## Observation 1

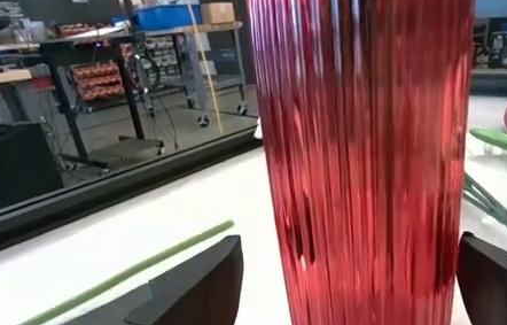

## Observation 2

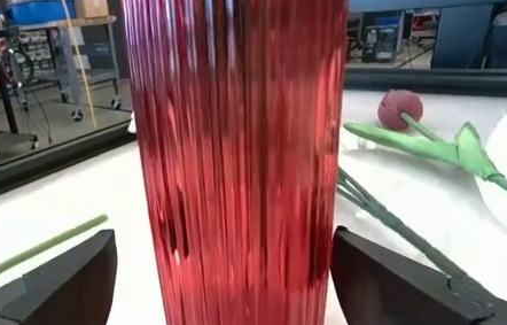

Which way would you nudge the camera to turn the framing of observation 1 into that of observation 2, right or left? right
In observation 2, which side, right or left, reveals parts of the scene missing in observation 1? right
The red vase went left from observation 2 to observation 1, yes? no
